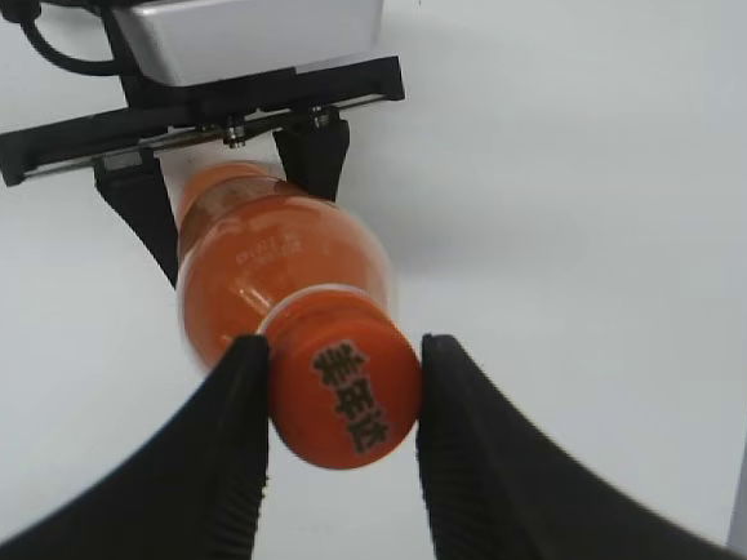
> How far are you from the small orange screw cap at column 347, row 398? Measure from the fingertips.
1.6 cm
